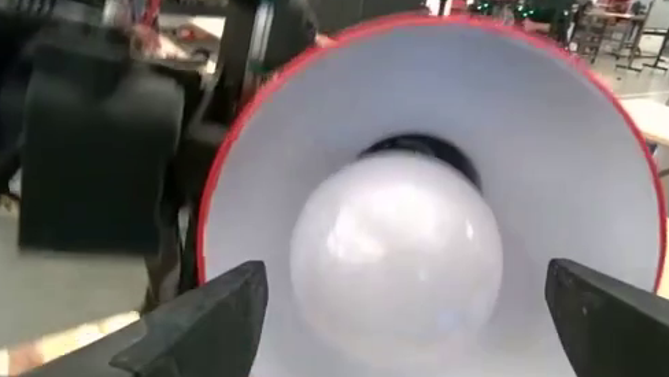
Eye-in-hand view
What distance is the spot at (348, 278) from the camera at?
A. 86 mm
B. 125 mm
B.
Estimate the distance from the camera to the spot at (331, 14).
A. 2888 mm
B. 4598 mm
A.
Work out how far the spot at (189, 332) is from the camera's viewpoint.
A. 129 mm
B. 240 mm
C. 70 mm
C.
